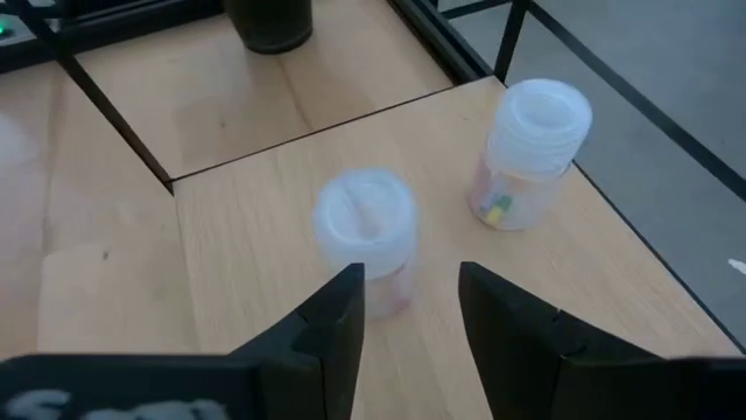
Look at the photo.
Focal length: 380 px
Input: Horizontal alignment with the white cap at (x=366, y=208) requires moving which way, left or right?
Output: left
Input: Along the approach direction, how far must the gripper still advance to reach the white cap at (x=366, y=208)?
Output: roughly 0.7 inches
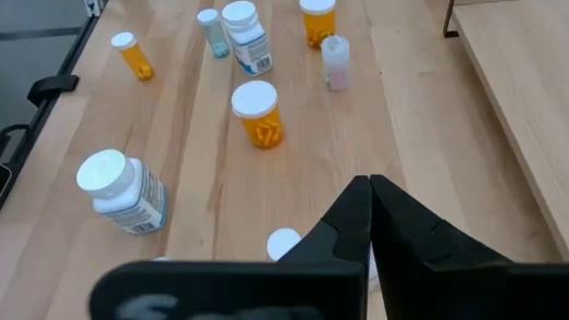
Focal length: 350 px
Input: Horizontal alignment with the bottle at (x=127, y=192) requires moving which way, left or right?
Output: left
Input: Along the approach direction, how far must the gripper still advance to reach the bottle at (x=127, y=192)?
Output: roughly 6.3 inches
